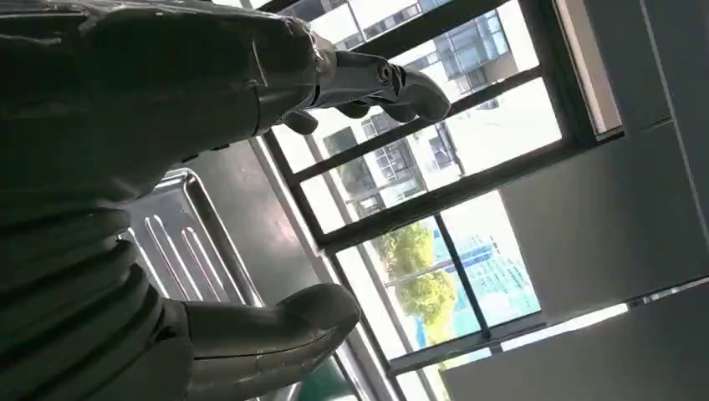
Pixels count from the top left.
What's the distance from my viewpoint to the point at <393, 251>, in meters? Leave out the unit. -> 2.91
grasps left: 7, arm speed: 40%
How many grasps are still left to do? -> There are 7 grasps left.
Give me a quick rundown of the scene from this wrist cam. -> A dark robotic hand reaches in from the left, with its fingers apart and nothing visible between them. Behind it are a metal surface with a ridged metal piece and a large window looking out on buildings and a tree. The view is tilted and the daylight outside is very bright.
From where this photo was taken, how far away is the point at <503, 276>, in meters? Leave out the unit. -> 2.74
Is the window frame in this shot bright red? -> No, the window frame is dark, close to black.
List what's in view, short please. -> Robot hand, ridged metal tray, metal surface, window, wall, buildings, tree
